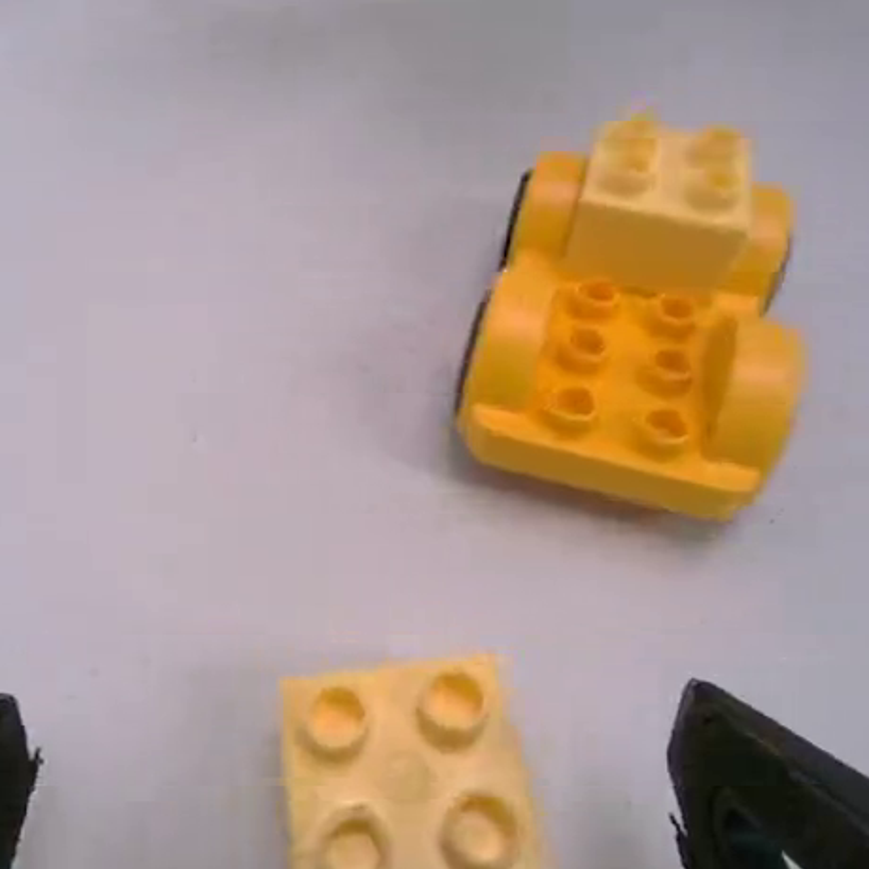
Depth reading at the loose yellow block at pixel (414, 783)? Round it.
About 10 cm
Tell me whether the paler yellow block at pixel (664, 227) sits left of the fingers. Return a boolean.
False
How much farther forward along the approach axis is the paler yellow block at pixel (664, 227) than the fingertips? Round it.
About 8 cm
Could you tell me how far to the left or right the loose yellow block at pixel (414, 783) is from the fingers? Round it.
Right 1 cm
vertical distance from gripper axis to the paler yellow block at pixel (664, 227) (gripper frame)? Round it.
Up 5 cm
